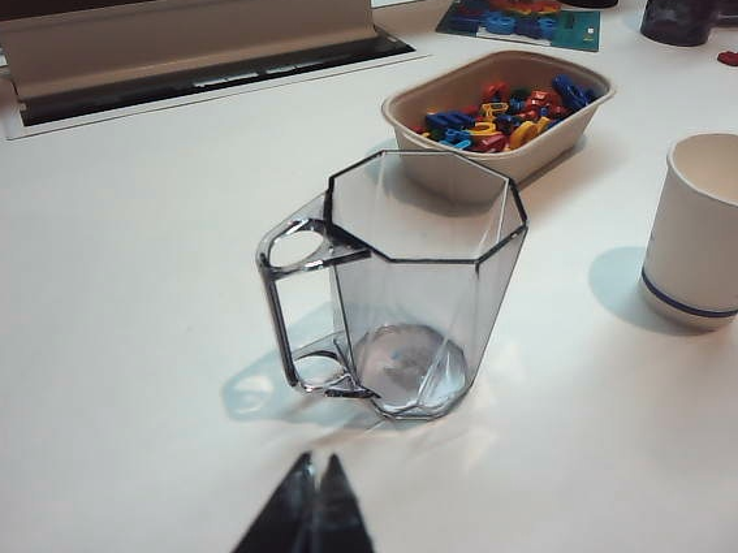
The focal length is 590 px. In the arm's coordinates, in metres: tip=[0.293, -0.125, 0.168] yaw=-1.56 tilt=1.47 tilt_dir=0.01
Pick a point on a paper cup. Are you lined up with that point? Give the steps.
Paper cup: at (716, 234)
Where the gripper would land, going straight down: below the picture
Gap right in the picture ≈ 0.165 m
Gap up in the picture ≈ 0.175 m
Picture right, in the arm's axes = (cos(yaw), sin(yaw)) = (cos(-1.56), sin(-1.56)) = (0.011, -1.000)
Picture up, in the arm's axes = (-sin(yaw), cos(yaw)) = (1.000, 0.011)
Move = gap right × picture right + gap up × picture up = 0.165 × (0.011, -1.000) + 0.175 × (1.000, 0.011) = (0.177, -0.163) m
Target = tip + move = (0.293, -0.125) + (0.177, -0.163) = (0.470, -0.288) m
Distance to move = √(0.177² + (-0.163)²) = 0.241 m
Lined up (within 0.02 m)? 0.241 ≥ 0.02, so no
